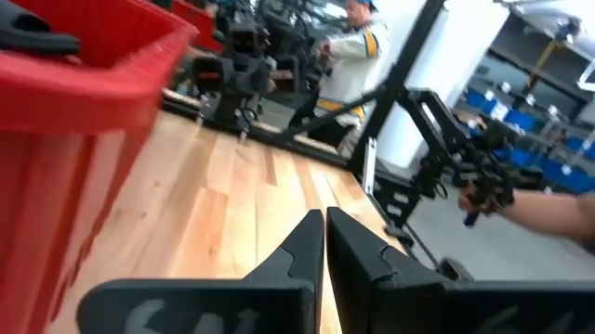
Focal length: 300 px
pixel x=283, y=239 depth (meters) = 0.43
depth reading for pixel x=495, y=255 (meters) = 3.36
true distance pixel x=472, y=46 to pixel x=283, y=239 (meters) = 4.61
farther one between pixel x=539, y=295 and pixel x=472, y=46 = pixel x=472, y=46
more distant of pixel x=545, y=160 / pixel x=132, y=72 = pixel x=545, y=160
